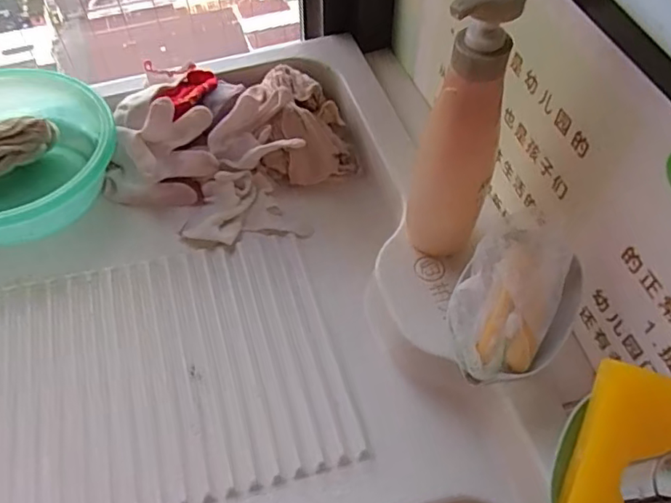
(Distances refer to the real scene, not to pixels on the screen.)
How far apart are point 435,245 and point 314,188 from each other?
18.7 cm

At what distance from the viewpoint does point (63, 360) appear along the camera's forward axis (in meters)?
0.52

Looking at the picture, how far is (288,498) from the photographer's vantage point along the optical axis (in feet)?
1.47

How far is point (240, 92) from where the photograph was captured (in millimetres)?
646

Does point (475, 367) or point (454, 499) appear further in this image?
point (454, 499)

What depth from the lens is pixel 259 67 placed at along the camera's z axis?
707mm

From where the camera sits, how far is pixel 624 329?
1.375ft

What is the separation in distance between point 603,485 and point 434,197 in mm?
246

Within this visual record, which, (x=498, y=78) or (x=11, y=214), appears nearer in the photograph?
(x=498, y=78)

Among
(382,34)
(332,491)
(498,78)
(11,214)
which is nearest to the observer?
(498,78)

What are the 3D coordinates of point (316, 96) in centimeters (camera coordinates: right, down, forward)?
(-2.3, -18.6, 67.3)

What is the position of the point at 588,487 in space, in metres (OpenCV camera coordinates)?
(0.155, 0.145, 0.343)

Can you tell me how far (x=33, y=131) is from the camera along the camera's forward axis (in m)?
0.61

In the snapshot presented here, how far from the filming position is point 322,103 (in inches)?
26.73

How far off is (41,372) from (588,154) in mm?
496

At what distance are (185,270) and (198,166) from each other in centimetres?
11.7

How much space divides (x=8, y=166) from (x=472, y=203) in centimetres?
49.9

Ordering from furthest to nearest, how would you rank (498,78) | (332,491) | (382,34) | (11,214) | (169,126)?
(382,34) > (169,126) > (11,214) > (332,491) > (498,78)

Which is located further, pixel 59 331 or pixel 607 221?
pixel 59 331

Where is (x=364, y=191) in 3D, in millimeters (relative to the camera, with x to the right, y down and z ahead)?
(33, -68, 637)

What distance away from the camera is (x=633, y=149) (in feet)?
1.20

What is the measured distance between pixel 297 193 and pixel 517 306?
0.31 metres

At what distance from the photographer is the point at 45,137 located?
61.9 centimetres
